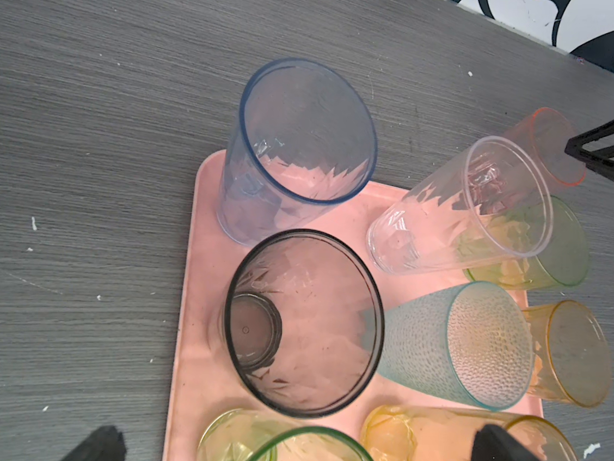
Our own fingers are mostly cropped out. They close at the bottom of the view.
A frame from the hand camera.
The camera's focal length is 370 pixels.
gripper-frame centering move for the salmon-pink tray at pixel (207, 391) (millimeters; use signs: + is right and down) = [-65, 135]
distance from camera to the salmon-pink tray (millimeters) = 280
